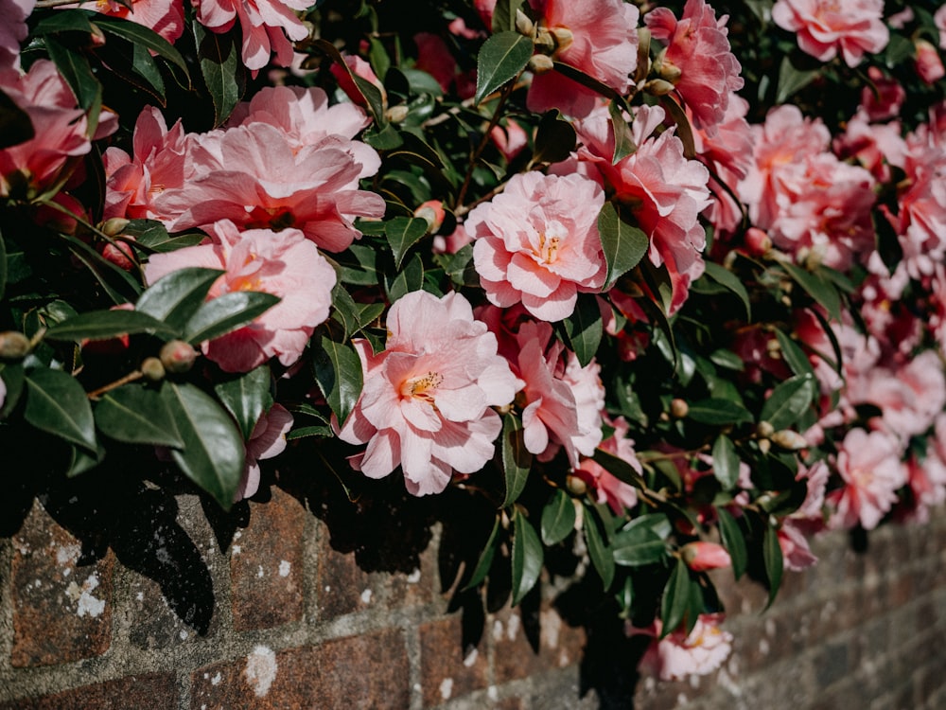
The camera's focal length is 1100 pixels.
Operator: If you measured from the camera, would the pink camellia flower at <429, 395> or the green leaf at <107, 326> be closer?
(a) the pink camellia flower
(b) the green leaf
Robot: b
Operator: Estimate the camera's range to the red brick at <58, 596>.
(a) 606 mm
(b) 988 mm
Robot: a
Operator: From this vantage point, how far off is pixel <271, 193>?
(a) 584 mm
(b) 1194 mm
Robot: a
Operator: Pixel <504, 274> is how far from the camera?
(a) 1163 mm
(b) 388 mm
(c) 671 mm
Robot: c
